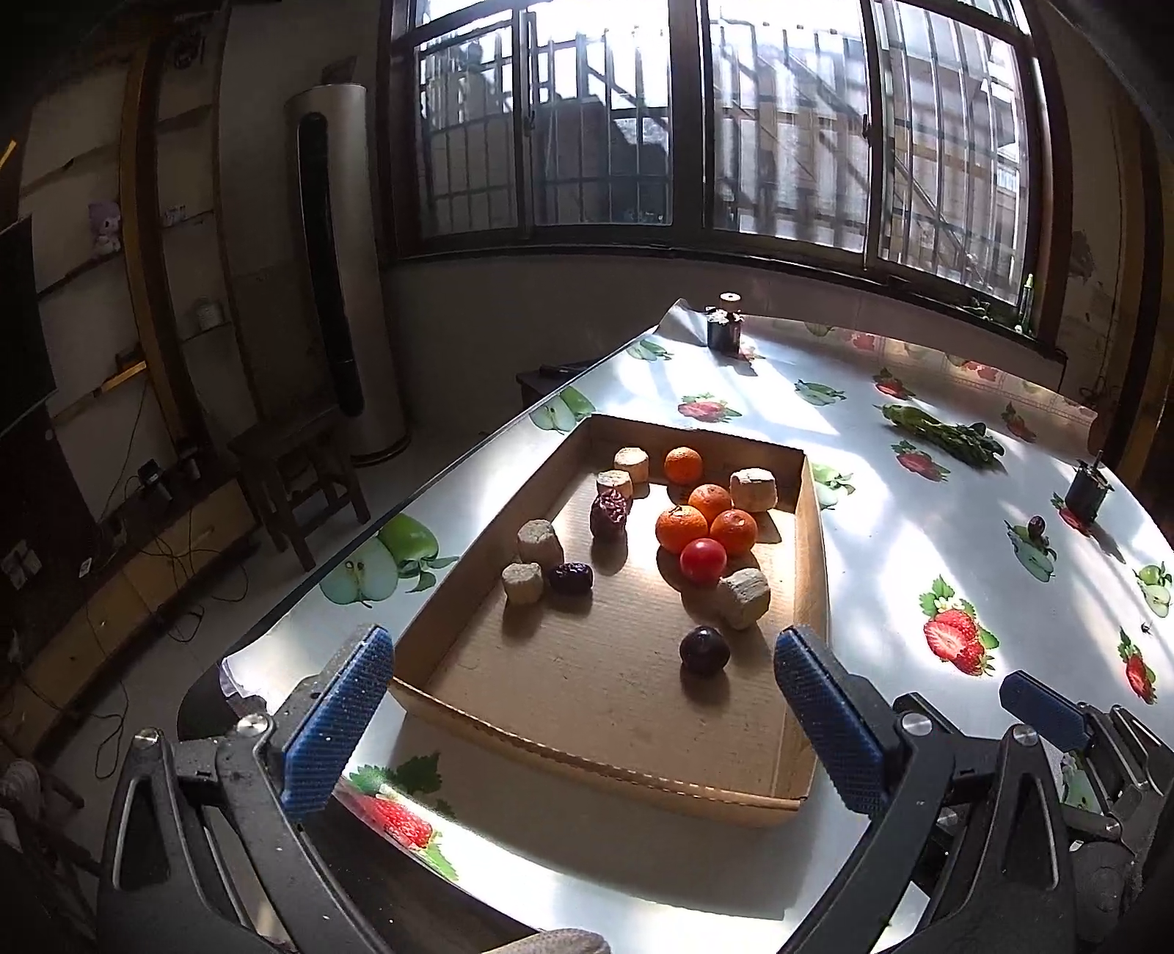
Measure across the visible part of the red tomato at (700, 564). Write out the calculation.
Physical size ≈ 3.0 cm
Edge pixels: (692, 582), (713, 539)
Apparent size = √((713 − 692)² + (582 − 539)²) = 48 px
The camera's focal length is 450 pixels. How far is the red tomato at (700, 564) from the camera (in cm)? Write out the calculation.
Distance = focal length × physical size ÷ apparent size = 450 × 3.0 ÷ 48 = 28.1 cm
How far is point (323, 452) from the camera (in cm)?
156.0
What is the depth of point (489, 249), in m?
1.544
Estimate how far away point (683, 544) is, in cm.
29.3
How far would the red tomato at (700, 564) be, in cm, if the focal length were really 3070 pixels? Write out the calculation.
Distance = focal length × physical size ÷ apparent size = 3070 × 3.0 ÷ 48 = 191.9 cm
